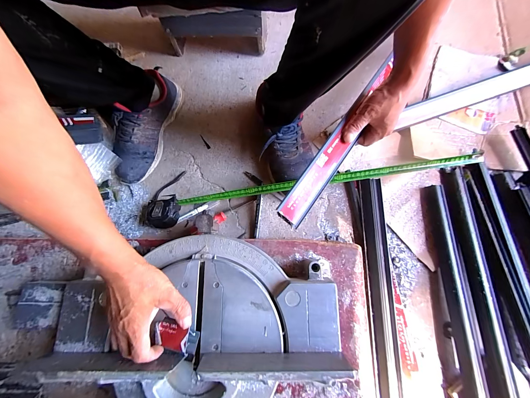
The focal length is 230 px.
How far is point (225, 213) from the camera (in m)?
0.53
